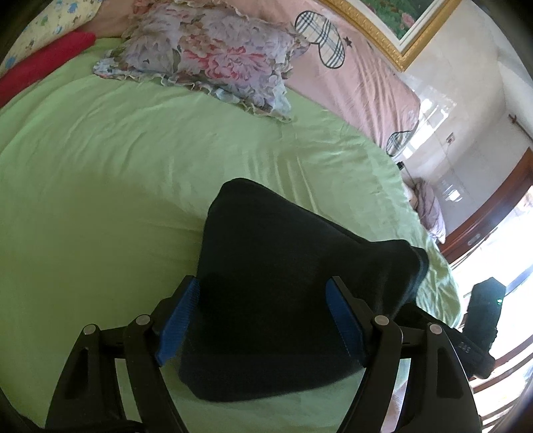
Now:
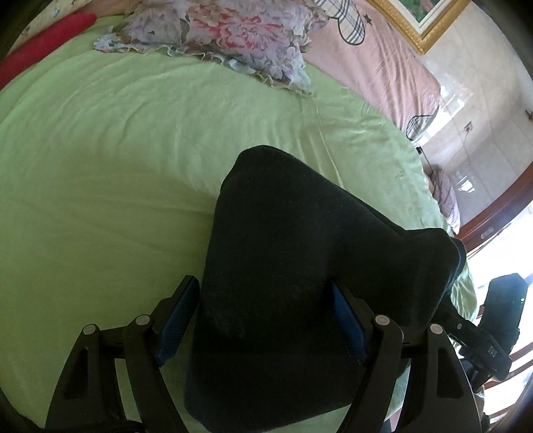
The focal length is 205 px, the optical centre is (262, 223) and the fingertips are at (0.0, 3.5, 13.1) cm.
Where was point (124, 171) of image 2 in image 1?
[128, 194]
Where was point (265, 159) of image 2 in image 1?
[244, 189]
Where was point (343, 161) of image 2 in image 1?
[318, 182]
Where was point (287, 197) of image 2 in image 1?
[264, 219]
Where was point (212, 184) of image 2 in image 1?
[200, 207]
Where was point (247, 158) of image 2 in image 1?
[229, 187]
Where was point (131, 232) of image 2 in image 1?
[135, 244]
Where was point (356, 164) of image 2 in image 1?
[330, 184]
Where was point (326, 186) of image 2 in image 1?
[294, 209]
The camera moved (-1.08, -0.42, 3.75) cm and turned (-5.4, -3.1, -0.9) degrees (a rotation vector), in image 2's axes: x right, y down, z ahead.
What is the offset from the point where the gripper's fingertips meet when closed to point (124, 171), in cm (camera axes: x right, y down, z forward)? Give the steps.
Match in image 1: (128, 194)
Lens distortion: large, but it has little effect on this depth
Corrected for the turn = (128, 194) rotated by (5.4, 3.1, 0.9) degrees = (142, 173)
Disparity in x = 142 - 124 = 18 px
Pixels from centre = 142 - 262 = -120 px
Depth = (focal length · move right - pixels from centre · move ahead) / disparity = (205 · (-1.08) - (-120) · 3.75) / 18 = (-221.4 - (-450)) / 18 = 228.6 / 18 = 12.7 cm
Right of the camera ≈ -10.4 cm
Down from the camera ≈ -3.9 cm
Offset = (right, down, depth) - fingertips = (-10.4, -3.9, 12.7) - (0.0, 3.5, 13.1) = (-10.4, -7.4, -0.4) cm
Between the fingers? no
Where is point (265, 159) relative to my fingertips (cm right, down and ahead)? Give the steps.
Match in image 1: (244, 189)
Lens distortion: small
Corrected for the turn = (244, 189) rotated by (5.4, 3.1, 0.9) degrees = (256, 169)
Disparity in y = 169 - 159 = 10 px
Pixels from centre = 169 - 223 = -54 px
Depth = (focal length · move down - pixels from centre · move ahead) / disparity = (205 · (-0.42) - (-54) · 3.75) / 10 = (-86.1 - (-202.5)) / 10 = 116.4 / 10 = 11.6 cm
Right of the camera = (x - centre x) · depth / focal length = (265 - 262) · 11.6 / 205 = 0.2 cm
Down from the camera = (y - centre y) · depth / focal length = (159 - 223) · 11.6 / 205 = -3.6 cm
Offset = (right, down, depth) - fingertips = (0.2, -3.6, 11.6) - (0.0, 3.5, 13.1) = (0.2, -7.1, -1.5) cm
Between the fingers? no
